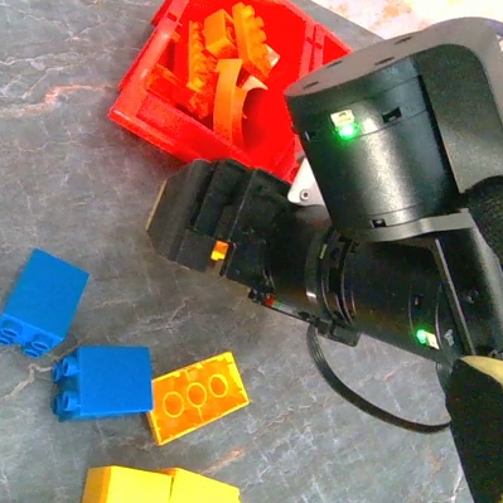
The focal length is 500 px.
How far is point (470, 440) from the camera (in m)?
0.084
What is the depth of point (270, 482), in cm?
30.0
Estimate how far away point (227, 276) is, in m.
0.252
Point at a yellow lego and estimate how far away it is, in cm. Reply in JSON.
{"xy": [206, 390], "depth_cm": 28.1}
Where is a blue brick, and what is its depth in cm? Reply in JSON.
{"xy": [40, 308], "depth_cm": 24.0}
